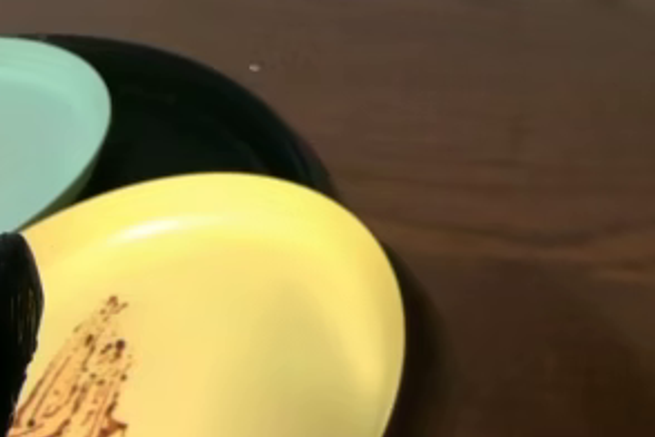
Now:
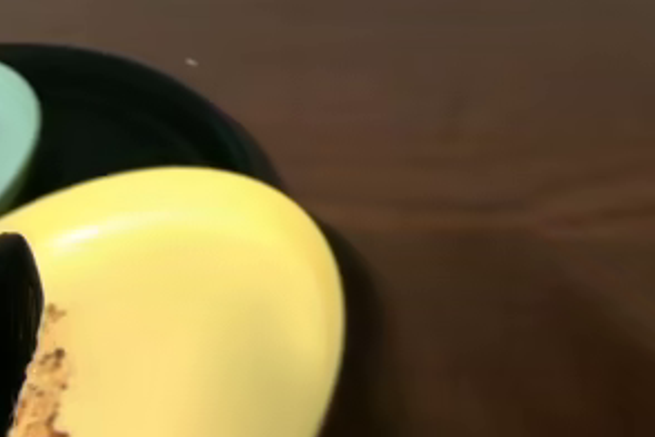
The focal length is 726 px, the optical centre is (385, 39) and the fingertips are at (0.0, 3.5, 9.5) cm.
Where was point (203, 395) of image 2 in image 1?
[256, 402]
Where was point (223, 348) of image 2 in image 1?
[277, 357]
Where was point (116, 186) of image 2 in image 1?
[177, 187]
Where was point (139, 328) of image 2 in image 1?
[195, 329]
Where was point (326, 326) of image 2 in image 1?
[384, 346]
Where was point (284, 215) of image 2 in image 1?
[341, 230]
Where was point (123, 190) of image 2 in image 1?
[183, 192]
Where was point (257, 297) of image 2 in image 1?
[311, 310]
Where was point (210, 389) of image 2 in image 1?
[263, 396]
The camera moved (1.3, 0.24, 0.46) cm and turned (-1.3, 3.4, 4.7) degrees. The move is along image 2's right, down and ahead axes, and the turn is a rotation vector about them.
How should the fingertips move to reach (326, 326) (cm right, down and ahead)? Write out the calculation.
Match in image 1: (384, 346)
Lens distortion: small
Without the rotation = (384, 346) rotated by (1.3, -3.4, -4.7) degrees = (365, 328)
Parallax in x = 365 - 326 = 39 px
Pixels from centre = 365 - 385 = -20 px
Depth = (focal length * move right - pixels from centre * move ahead) / parallax = (726 * 1.3 - (-20) * 0.46) / 39 = (943.8 - (-9.2)) / 39 = 953 / 39 = 24.4 cm
Right of the camera = (x - centre x) * depth / focal length = (326 - 385) * 24.4 / 726 = -2.0 cm
Down from the camera = (y - centre y) * depth / focal length = (326 - 39) * 24.4 / 726 = 9.6 cm
From the fingertips = (right, down, depth) - fingertips = (-2.0, 9.6, 24.4) - (0.0, 3.5, 9.5) = (-2.0, 6.1, 14.9) cm
Would closing now pinch that exact spot? no
